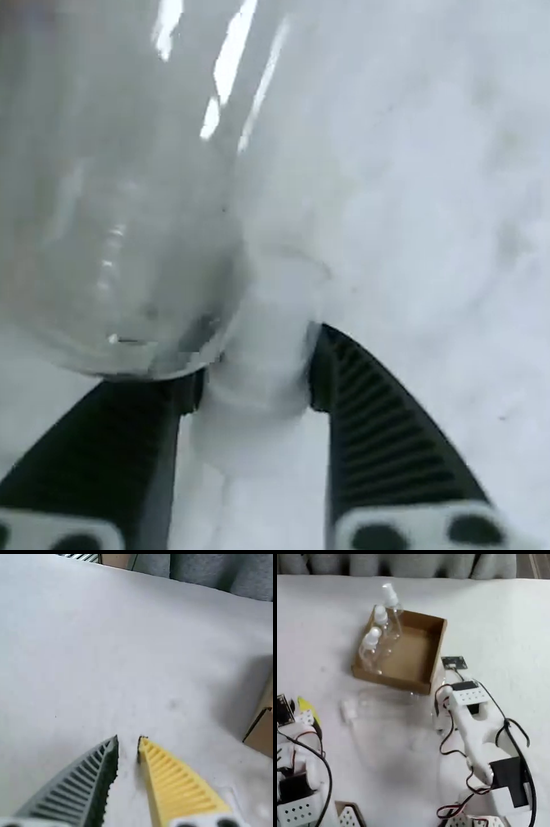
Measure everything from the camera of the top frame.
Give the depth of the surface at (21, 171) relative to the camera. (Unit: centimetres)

Approximately 11.9 centimetres

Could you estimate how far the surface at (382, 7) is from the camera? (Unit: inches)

Approximately 4.2 inches

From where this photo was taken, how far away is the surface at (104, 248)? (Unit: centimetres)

Approximately 12.6 centimetres

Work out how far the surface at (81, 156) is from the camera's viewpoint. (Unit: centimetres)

Approximately 11.8 centimetres

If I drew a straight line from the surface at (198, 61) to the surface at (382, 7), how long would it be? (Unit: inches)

Approximately 1.4 inches

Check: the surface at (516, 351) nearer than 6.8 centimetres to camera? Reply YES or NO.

NO

